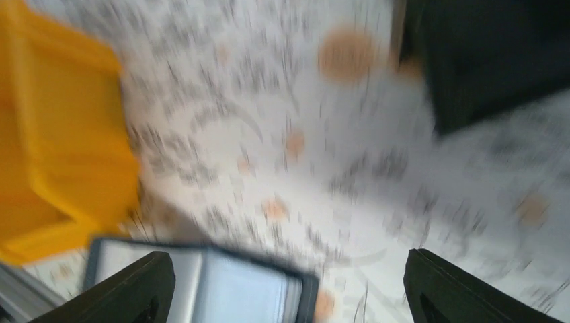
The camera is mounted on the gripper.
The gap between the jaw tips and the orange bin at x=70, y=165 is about 16.9 centimeters.
